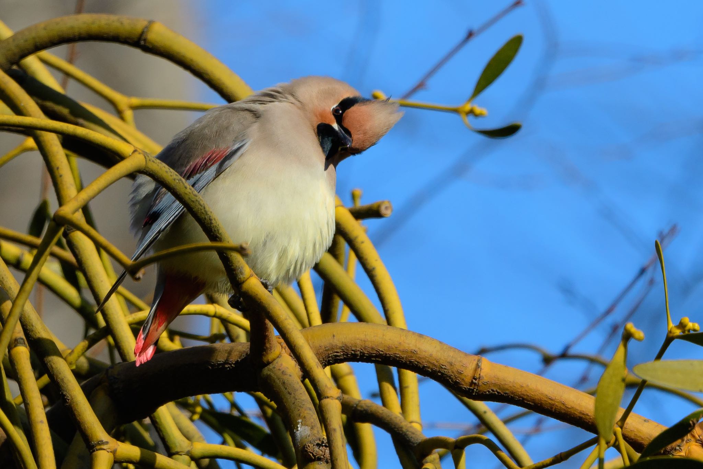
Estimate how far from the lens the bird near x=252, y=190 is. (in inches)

21.1

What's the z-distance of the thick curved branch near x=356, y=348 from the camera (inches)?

17.9

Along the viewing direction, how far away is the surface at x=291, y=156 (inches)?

21.8

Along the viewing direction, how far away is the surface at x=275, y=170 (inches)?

21.4

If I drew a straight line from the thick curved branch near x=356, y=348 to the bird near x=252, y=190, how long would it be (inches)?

4.5

